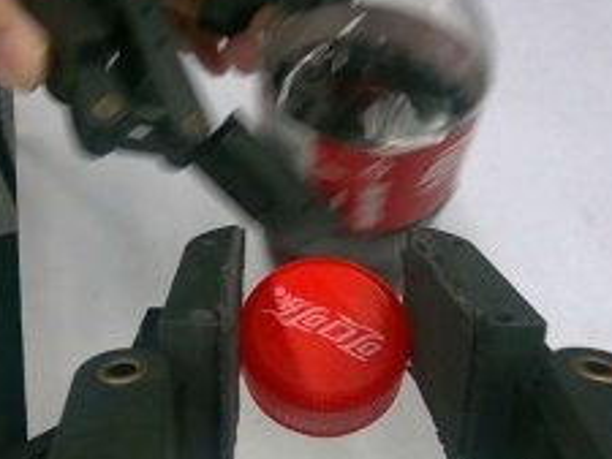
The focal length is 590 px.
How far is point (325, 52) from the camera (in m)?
0.137
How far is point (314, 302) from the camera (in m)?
0.096
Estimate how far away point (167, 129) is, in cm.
14.9
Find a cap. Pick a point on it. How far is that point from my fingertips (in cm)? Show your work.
Where the fingertips would meet: pixel (317, 275), depth: about 11.2 cm
Cap: pixel (325, 343), depth: about 9.2 cm
Ahead = object depth - fingertip depth = 9.2 - 11.2 = -2.0 cm
Right of the fingertips: about 0.0 cm
Down from the fingertips: about 0.9 cm
Distance = sqrt(ahead^2 + right^2 + down^2) = sqrt((-2.0)^2 + 0.0^2 + 0.9^2) = 2.2 cm
